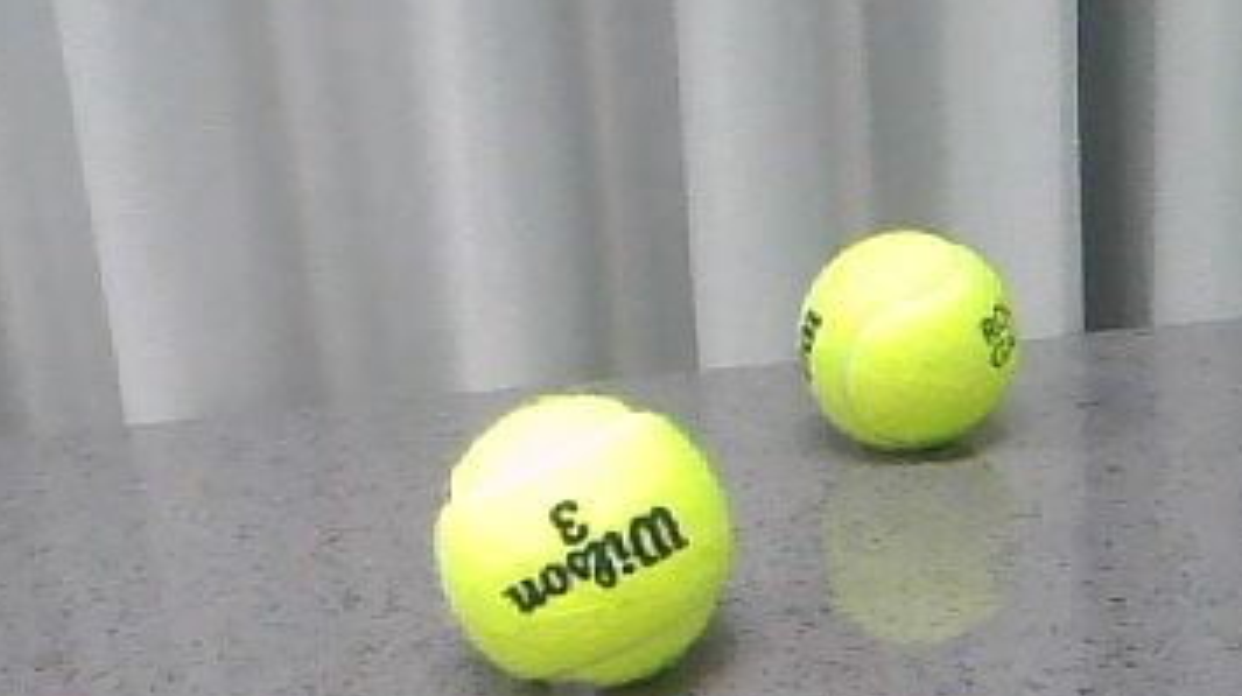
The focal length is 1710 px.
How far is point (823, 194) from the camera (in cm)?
66.0
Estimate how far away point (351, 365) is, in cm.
69.5
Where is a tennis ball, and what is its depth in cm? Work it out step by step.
Position in the image: (582, 522)
Endpoints: (435, 540), (732, 540)
Span in the image = 732 − 435 = 297 px
True span ≈ 6.7 cm
Depth = focal length × true span ÷ span in the image = 1710 × 6.7 ÷ 297 = 38.6 cm
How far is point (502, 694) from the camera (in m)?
0.403
